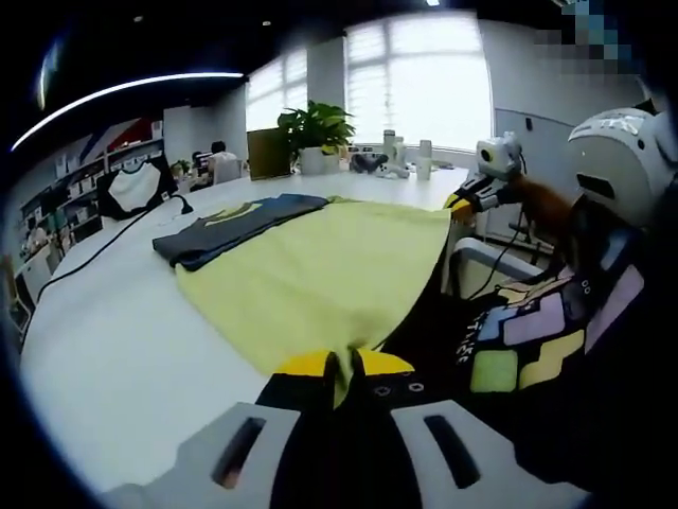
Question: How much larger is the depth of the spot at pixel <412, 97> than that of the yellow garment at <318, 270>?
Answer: 172 cm

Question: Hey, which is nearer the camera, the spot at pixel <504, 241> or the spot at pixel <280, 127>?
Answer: the spot at pixel <280, 127>

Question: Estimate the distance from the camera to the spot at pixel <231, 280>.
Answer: 20 cm

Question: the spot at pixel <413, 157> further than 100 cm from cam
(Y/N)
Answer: Y

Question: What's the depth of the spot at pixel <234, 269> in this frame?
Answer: 22 cm

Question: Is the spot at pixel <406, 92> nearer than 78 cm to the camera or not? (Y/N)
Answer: N

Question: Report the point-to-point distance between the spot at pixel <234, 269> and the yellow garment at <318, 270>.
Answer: 9 cm

